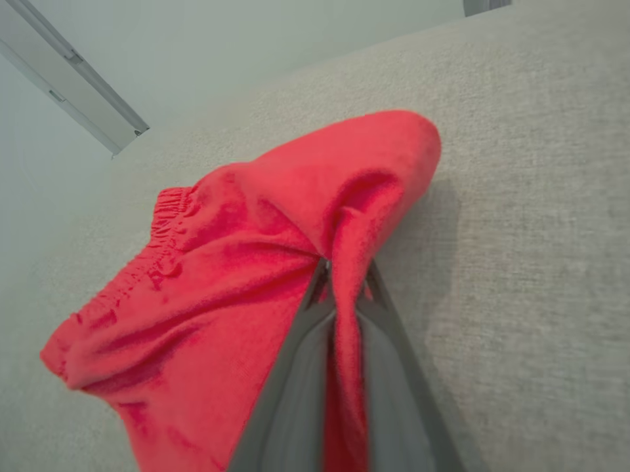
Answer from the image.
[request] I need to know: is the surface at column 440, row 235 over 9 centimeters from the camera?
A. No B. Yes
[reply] B. Yes
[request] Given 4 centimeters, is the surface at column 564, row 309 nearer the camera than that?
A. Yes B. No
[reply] B. No
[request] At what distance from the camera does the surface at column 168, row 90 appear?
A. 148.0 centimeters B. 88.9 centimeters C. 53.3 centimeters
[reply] B. 88.9 centimeters
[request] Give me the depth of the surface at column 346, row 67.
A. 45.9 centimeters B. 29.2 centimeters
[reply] B. 29.2 centimeters
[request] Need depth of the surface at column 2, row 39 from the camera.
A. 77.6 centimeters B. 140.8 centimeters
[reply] A. 77.6 centimeters
